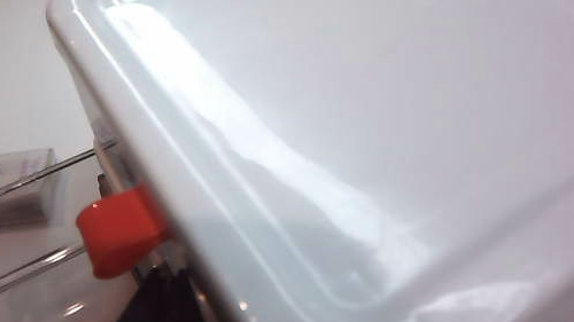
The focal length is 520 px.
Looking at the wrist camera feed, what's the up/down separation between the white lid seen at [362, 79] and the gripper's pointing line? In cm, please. up: 1.6 cm
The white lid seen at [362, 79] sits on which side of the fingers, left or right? right
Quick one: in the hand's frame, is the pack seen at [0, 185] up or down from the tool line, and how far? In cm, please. down: 17.8 cm
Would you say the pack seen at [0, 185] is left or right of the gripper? left
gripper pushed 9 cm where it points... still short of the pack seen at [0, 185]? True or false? true
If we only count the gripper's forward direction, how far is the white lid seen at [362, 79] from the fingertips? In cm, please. 5.1 cm
